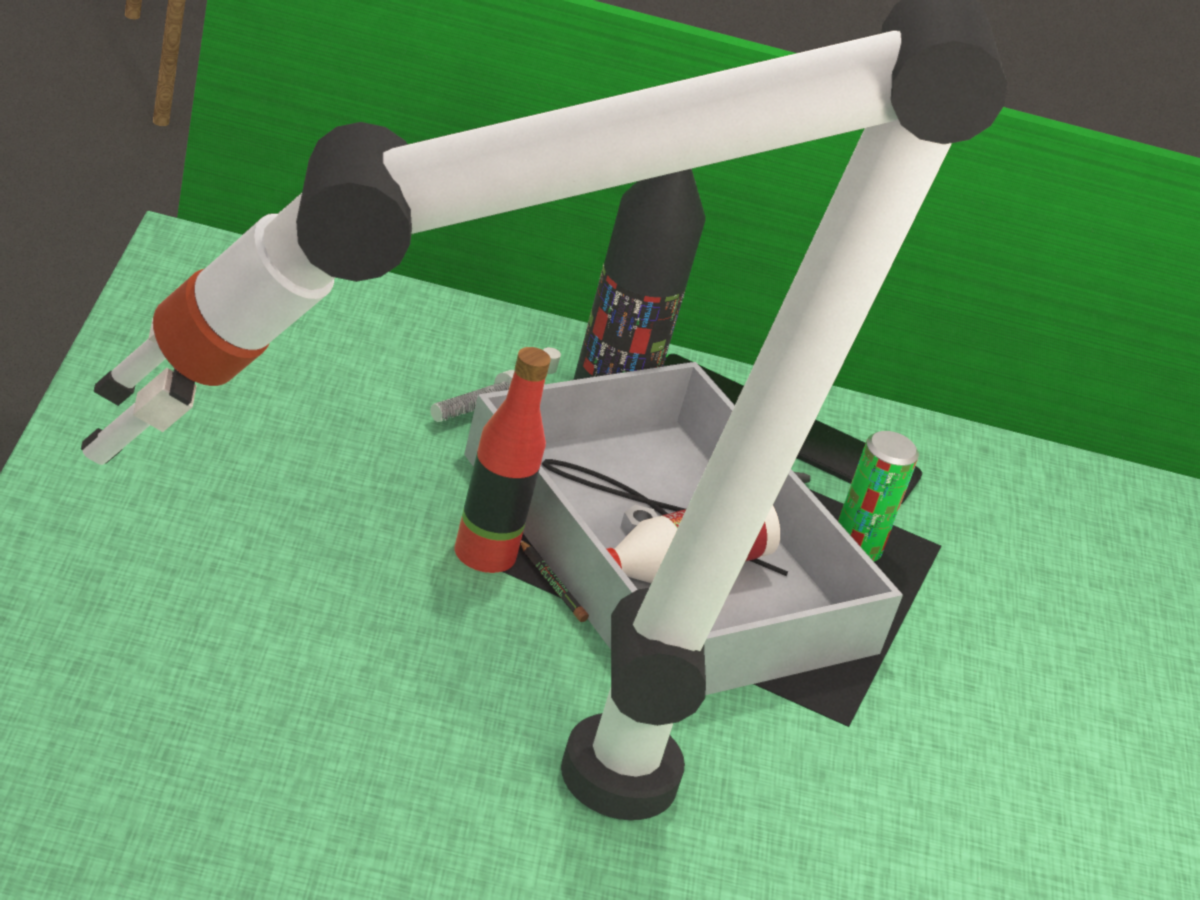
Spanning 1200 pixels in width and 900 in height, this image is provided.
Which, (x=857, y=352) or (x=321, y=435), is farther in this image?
(x=857, y=352)

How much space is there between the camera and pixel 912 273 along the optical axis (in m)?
2.82

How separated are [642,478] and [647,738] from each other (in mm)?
473

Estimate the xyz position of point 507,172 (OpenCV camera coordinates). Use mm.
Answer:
(-64, -191, 1640)

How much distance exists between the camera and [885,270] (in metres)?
1.74

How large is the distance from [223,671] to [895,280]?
1.09m

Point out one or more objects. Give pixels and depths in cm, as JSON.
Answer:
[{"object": "bottle", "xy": [505, 471], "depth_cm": 218.4}]

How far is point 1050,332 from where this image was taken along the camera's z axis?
9.341 feet

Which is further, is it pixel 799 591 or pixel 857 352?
pixel 857 352

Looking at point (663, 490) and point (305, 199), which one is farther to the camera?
point (663, 490)

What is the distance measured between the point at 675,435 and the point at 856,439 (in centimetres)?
20.6

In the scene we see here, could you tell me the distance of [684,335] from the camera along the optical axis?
2909 mm

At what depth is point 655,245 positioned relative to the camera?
238.0 cm

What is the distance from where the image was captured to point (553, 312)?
2.91 metres

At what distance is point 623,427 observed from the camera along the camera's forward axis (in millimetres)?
2482

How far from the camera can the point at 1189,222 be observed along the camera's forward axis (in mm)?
2743

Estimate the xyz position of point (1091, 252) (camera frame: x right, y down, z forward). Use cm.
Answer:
(57.3, -23.0, 278.0)

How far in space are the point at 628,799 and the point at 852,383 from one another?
1022 mm
